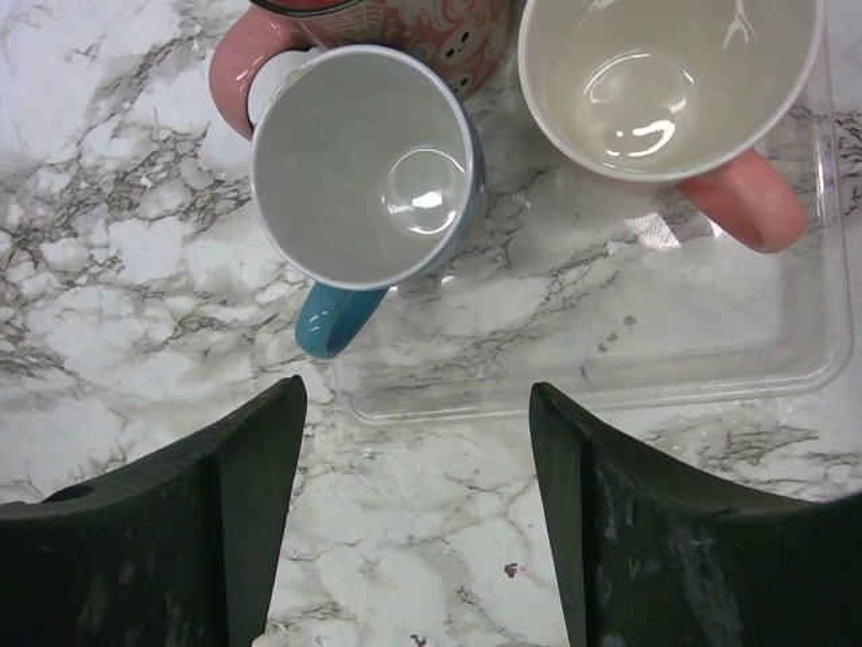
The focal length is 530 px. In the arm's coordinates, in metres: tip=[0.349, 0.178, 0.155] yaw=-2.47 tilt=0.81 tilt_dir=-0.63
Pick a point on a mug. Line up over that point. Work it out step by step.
Mug: at (369, 161)
Going straight down, the gripper lands at: (496, 339)
Offset right in the picture: about -0.053 m
Offset up in the picture: about 0.088 m
Picture right, in the arm's axes = (cos(yaw), sin(yaw)) = (cos(-2.47), sin(-2.47)) = (-0.783, -0.622)
Picture up, in the arm's axes = (-sin(yaw), cos(yaw)) = (0.622, -0.783)
Move = offset right * picture right + offset up * picture up = -0.053 * (-0.783, -0.622) + 0.088 * (0.622, -0.783) = (0.096, -0.036) m
Target = tip + move = (0.349, 0.178) + (0.096, -0.036) = (0.445, 0.142) m
Length of the move = sqrt(0.096^2 + (-0.036)^2) = 0.103 m
Lined up to begin with (within 0.02 m)? 0.103 >= 0.02, so no
